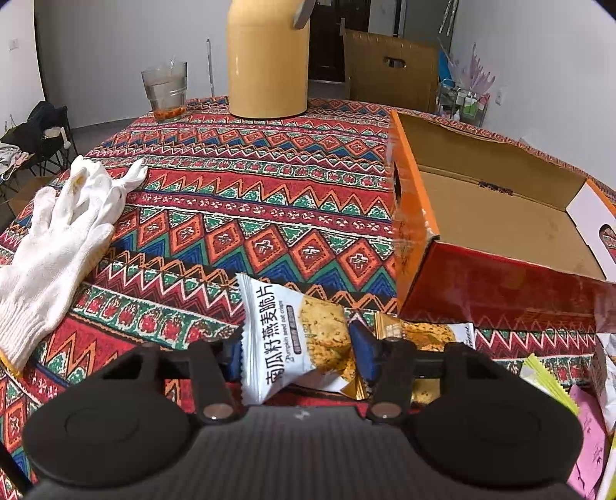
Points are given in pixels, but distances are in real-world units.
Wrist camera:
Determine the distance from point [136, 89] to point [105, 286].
3.156 m
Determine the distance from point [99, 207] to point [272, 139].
0.240 m
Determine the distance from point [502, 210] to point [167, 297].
0.355 m
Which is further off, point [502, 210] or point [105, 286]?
point [502, 210]
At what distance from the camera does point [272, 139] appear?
0.368 m
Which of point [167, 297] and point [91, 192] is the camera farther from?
point [91, 192]
